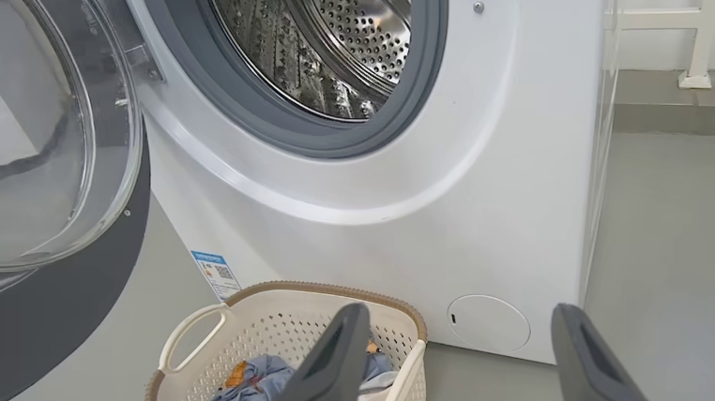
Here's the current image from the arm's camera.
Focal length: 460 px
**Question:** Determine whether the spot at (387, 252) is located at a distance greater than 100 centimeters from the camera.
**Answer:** Nope.

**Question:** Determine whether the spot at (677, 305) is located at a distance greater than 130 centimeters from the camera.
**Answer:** Nope.

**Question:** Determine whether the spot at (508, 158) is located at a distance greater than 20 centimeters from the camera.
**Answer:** Yep.

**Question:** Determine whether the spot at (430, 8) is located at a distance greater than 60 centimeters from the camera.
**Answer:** Nope.

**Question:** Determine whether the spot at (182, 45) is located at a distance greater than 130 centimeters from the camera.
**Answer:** Nope.

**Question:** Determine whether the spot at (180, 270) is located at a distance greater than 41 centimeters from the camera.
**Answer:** Yep.

